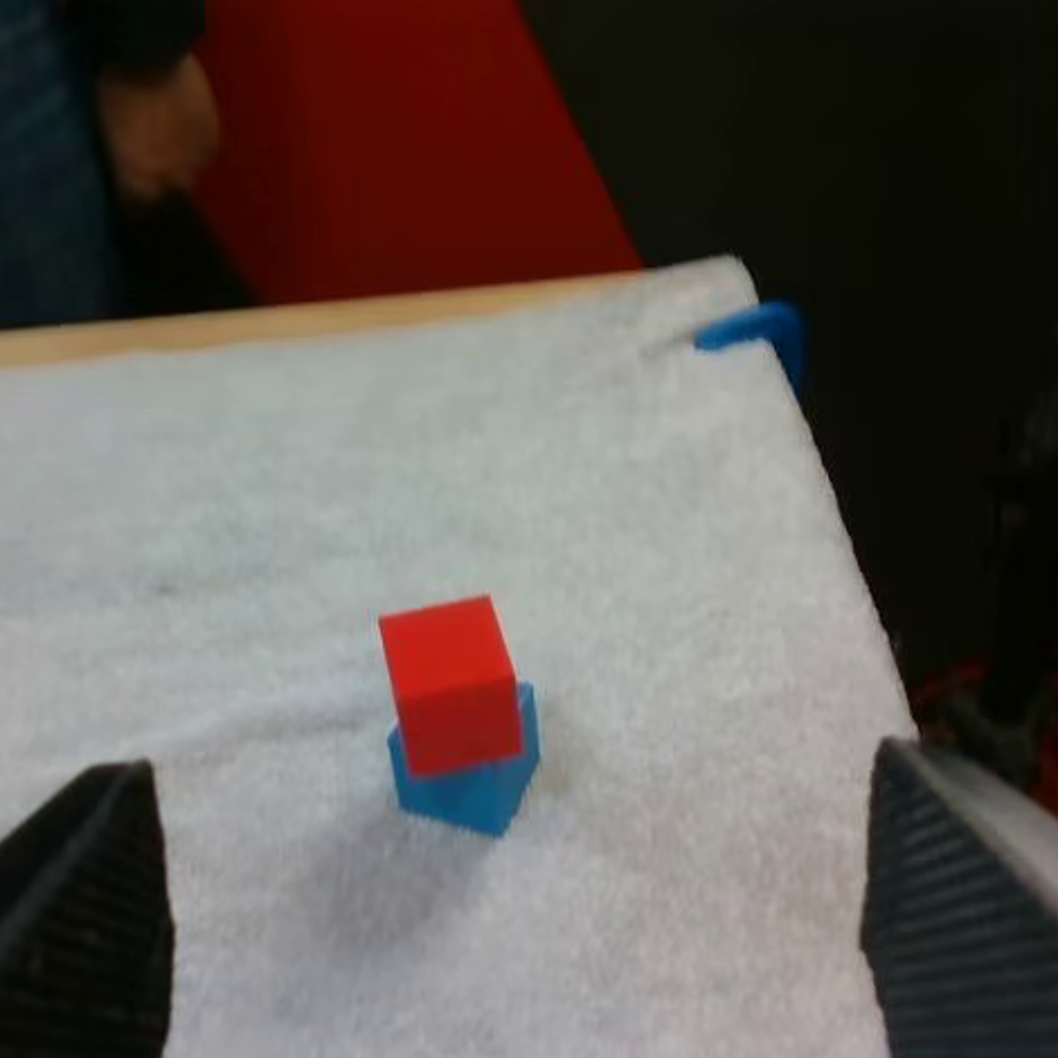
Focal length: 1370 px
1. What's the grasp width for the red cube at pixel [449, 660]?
~3.8 centimetres
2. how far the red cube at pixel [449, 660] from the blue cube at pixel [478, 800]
~6.1 centimetres
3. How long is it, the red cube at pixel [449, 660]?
~5.4 centimetres
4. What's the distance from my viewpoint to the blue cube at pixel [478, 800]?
~47.6 centimetres
